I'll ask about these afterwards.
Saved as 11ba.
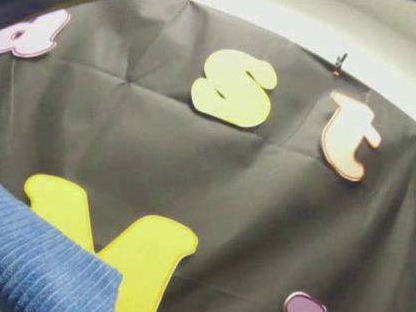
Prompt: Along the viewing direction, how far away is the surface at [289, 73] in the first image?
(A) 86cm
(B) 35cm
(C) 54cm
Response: A

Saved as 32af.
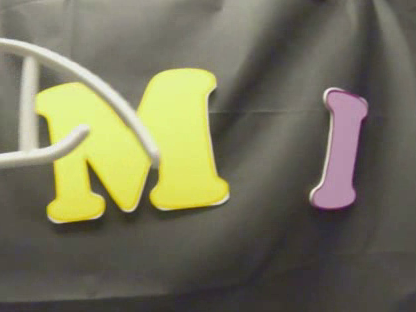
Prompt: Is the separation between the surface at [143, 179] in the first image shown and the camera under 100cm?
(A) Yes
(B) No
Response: A

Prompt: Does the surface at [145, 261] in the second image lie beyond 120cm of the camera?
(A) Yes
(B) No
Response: B

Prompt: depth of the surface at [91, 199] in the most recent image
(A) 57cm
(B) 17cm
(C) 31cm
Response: A

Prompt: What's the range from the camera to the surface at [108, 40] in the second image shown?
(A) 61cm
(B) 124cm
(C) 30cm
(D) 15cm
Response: A

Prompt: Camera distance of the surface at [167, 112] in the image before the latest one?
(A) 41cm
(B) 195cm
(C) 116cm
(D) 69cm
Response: D

